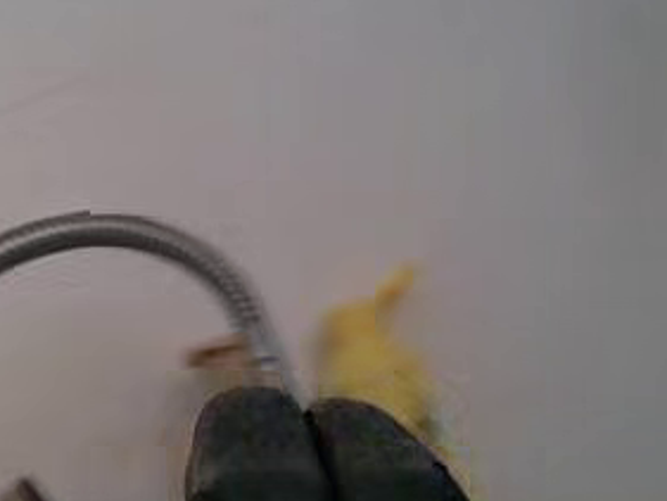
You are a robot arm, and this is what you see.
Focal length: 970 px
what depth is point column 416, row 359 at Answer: 480 mm
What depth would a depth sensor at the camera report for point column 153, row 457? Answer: 497 mm
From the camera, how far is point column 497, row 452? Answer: 503 mm
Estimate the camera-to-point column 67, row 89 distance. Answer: 526 mm
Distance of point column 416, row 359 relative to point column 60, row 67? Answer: 249 mm
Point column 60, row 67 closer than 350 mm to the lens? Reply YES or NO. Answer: NO
